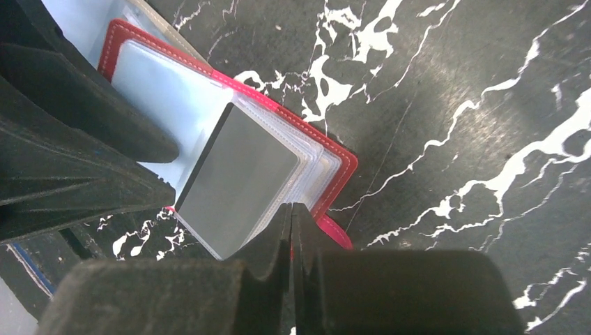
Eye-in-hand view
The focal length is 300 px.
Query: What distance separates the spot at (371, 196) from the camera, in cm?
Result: The distance from the camera to the spot at (371, 196) is 17.5 cm.
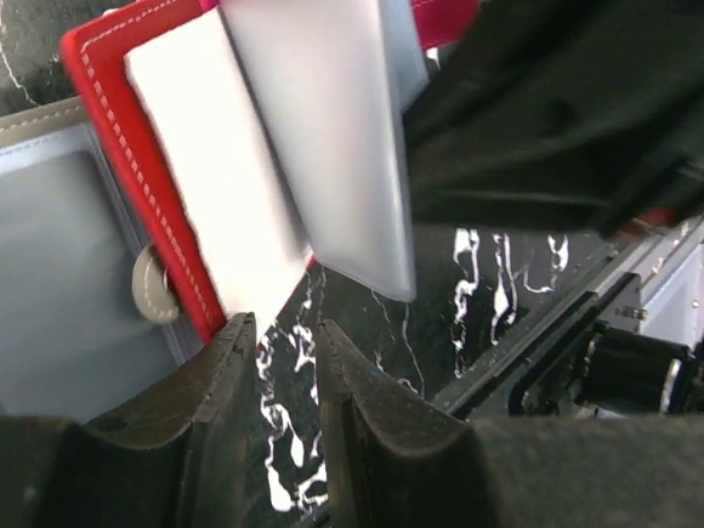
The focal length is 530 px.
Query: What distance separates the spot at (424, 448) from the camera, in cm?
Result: The distance from the camera to the spot at (424, 448) is 4.3 cm.
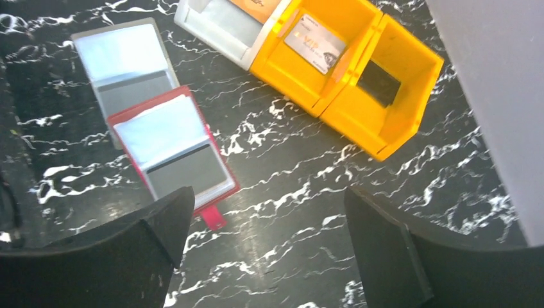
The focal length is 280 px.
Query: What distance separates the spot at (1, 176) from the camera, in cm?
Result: The distance from the camera to the spot at (1, 176) is 32.1 cm.
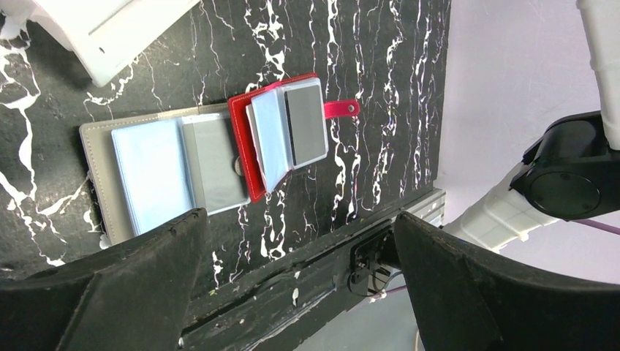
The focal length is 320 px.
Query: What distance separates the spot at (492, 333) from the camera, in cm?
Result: The distance from the camera to the spot at (492, 333) is 7.3 cm.
